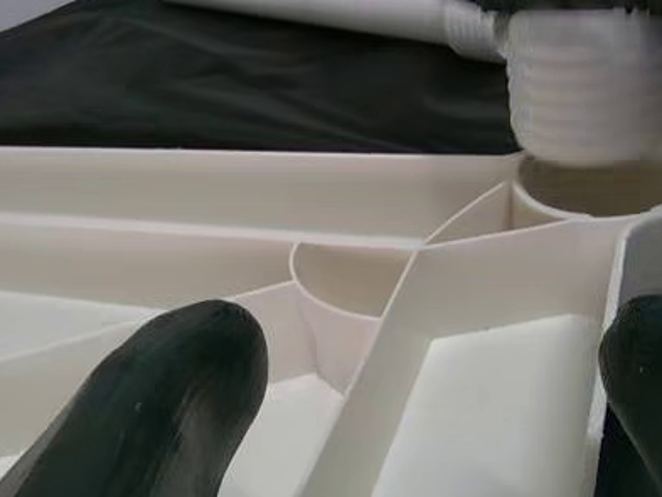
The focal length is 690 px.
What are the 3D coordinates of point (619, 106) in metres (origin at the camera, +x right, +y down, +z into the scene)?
(0.078, -0.038, 0.184)

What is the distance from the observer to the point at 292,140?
0.347 meters

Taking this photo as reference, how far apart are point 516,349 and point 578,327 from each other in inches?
0.74

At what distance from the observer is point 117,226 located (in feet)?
0.870

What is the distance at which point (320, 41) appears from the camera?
45.8cm

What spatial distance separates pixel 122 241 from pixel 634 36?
18.3 centimetres

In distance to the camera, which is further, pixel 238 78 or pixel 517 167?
pixel 238 78

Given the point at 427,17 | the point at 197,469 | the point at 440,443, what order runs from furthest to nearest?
the point at 427,17, the point at 440,443, the point at 197,469

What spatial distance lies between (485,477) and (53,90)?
39.2 centimetres

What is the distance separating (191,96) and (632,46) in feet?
0.949

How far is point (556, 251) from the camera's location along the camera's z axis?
0.188m

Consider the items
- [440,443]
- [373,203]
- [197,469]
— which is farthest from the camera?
[373,203]

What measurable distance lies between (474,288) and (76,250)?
0.154 metres

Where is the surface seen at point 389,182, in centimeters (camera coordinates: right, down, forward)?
(2.0, -2.2, 22.9)

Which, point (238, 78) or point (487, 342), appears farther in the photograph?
point (238, 78)

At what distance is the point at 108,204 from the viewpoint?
27.3cm

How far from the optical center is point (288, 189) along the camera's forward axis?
0.797 ft

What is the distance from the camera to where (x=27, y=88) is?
46.3 cm

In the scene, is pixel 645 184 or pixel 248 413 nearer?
pixel 248 413

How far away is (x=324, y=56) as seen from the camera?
17.10 inches

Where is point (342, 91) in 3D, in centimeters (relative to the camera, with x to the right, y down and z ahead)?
(0.7, -8.6, 38.7)

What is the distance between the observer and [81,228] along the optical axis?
26.7cm

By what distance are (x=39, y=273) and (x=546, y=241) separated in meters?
0.194
